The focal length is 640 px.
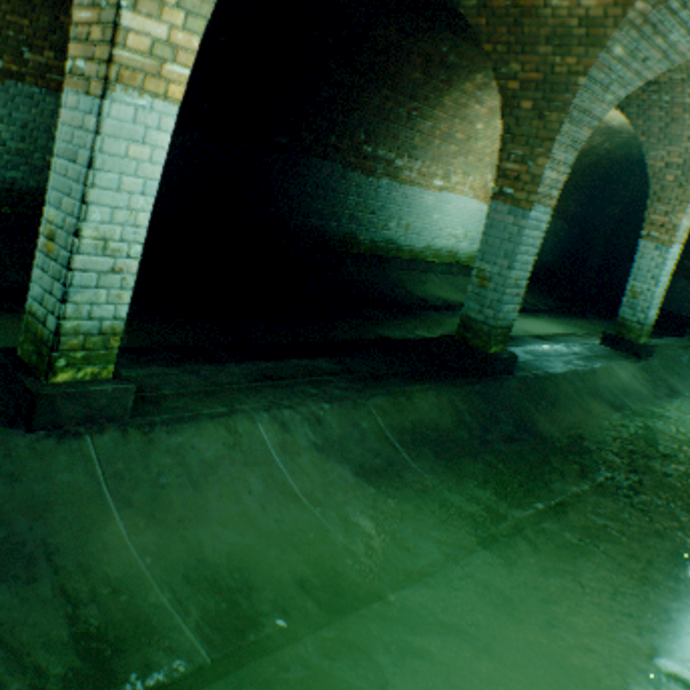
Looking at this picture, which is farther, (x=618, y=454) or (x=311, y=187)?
(x=311, y=187)

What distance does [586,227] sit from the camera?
21182mm

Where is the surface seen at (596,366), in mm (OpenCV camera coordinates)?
(3336, 165, 9578)

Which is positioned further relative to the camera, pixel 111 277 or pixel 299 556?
pixel 299 556

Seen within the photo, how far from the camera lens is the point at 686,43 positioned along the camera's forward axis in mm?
6547

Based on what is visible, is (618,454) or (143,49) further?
(618,454)

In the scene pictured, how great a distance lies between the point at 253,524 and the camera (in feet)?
12.4

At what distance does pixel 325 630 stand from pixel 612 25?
214 inches

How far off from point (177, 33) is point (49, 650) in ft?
9.46

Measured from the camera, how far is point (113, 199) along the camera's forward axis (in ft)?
10.6

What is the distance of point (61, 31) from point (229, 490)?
6.28m

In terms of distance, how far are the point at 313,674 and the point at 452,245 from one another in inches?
532

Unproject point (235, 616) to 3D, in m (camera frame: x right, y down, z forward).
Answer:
(-0.53, 1.20, 3.15)

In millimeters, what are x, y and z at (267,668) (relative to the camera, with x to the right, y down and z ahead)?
(-377, 1397, 3123)

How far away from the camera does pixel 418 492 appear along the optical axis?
16.0ft

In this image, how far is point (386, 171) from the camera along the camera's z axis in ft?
42.3

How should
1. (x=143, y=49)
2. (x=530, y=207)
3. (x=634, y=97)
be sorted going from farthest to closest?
(x=634, y=97)
(x=530, y=207)
(x=143, y=49)

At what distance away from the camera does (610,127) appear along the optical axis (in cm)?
1600

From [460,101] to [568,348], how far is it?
5.59 meters

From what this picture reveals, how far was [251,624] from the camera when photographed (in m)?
3.14

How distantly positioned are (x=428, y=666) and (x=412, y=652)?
0.09 metres

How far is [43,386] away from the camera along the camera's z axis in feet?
11.0

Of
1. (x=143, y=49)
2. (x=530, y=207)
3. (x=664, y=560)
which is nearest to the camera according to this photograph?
(x=143, y=49)
